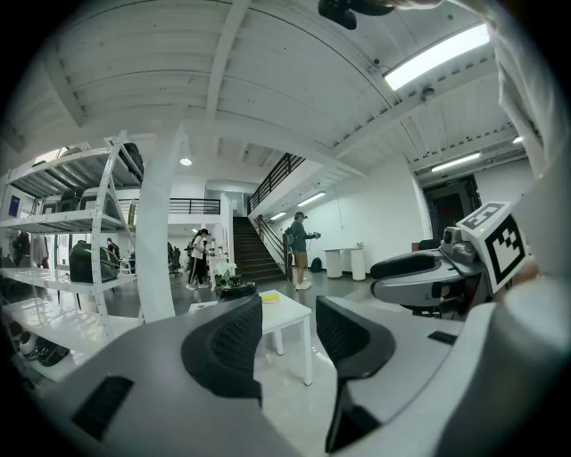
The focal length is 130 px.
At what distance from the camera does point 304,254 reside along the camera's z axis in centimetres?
281.5

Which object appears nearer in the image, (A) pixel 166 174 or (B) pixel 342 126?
(A) pixel 166 174

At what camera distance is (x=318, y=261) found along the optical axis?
14.136ft

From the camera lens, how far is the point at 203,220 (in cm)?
620.8

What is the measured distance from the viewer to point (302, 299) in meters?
2.20

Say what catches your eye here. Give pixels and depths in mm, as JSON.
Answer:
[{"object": "cooker", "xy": [237, 291], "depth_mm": 698}]

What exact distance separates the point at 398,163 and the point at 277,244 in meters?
4.00

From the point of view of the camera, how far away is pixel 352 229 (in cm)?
333.3

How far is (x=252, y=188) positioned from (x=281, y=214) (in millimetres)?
3642

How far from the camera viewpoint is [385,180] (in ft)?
8.34

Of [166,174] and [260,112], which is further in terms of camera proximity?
[260,112]

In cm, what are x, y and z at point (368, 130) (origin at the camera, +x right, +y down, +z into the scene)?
(121.7, -151.0, 157.9)

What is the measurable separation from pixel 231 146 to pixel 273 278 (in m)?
6.67

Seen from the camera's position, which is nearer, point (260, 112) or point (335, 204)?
point (260, 112)

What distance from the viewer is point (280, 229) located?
21.205ft

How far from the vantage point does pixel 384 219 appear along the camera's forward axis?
2.62 m

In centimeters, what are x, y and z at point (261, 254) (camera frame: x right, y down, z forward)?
(-88.9, 82.0, 448.9)

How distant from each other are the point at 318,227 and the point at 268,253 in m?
1.95
